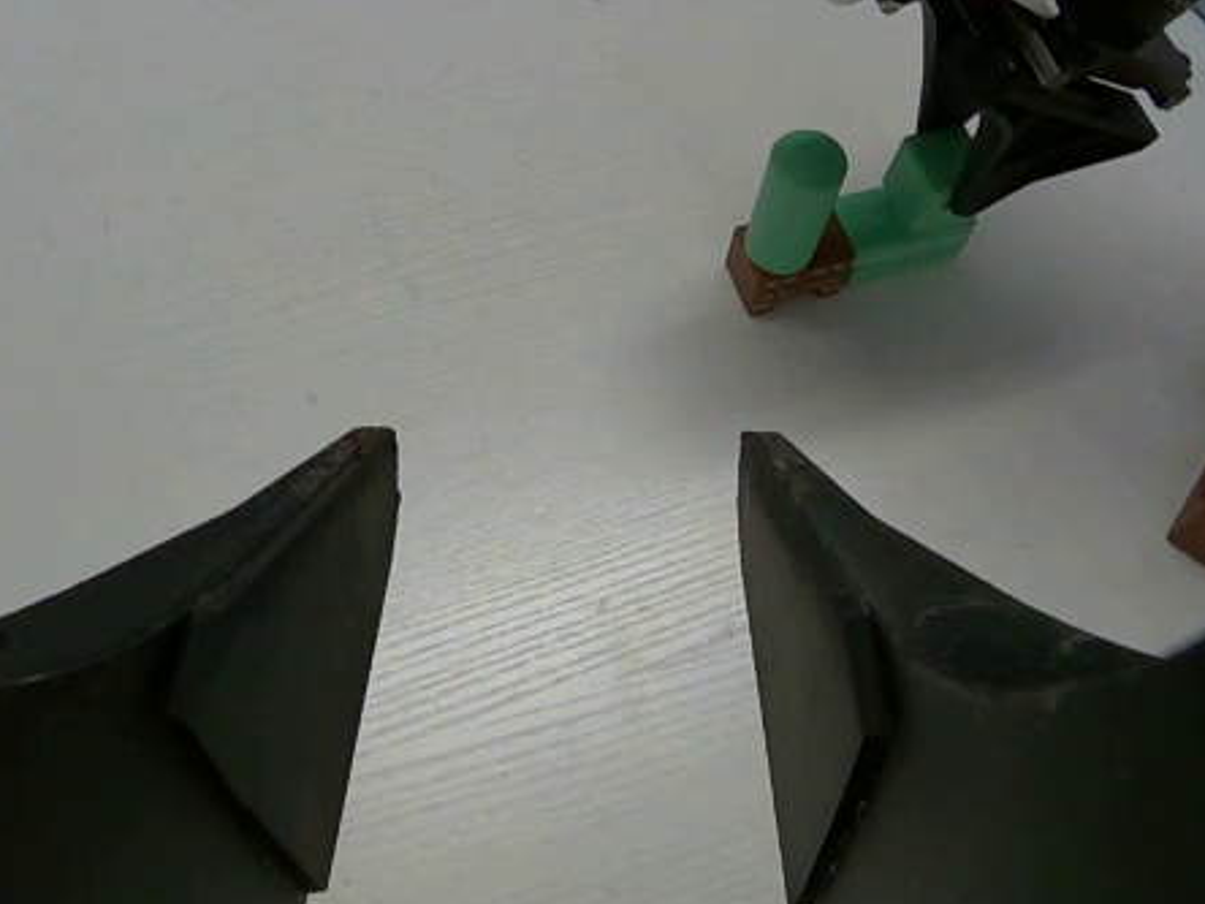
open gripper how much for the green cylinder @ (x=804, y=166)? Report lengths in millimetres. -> ~27 mm
